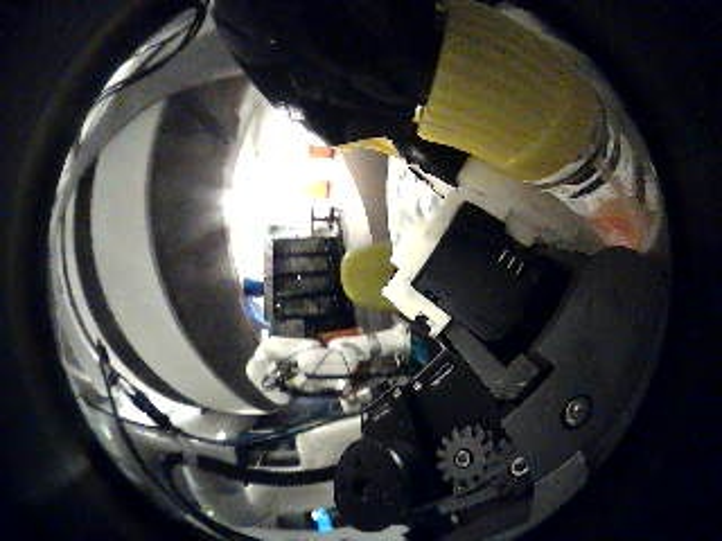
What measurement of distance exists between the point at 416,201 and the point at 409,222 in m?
0.07

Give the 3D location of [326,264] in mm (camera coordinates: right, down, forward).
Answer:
(-809, -55, 4082)

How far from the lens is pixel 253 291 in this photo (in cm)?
336.6

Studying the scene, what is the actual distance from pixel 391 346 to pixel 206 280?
2.41 meters

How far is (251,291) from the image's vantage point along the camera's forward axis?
131.85 inches

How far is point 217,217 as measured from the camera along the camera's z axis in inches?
78.33

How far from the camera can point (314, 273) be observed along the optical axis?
3.97 metres

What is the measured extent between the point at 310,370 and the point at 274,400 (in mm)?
173

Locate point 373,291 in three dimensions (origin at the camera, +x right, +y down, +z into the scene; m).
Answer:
(0.095, 0.172, 1.181)

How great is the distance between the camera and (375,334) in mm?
691

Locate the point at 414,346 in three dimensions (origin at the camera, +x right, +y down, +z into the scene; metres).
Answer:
(0.217, 0.316, 0.634)

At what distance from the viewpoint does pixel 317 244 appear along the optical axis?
408.2 centimetres

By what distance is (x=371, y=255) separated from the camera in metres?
1.14

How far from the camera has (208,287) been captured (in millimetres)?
1809

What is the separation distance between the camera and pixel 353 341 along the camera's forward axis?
25.30 inches
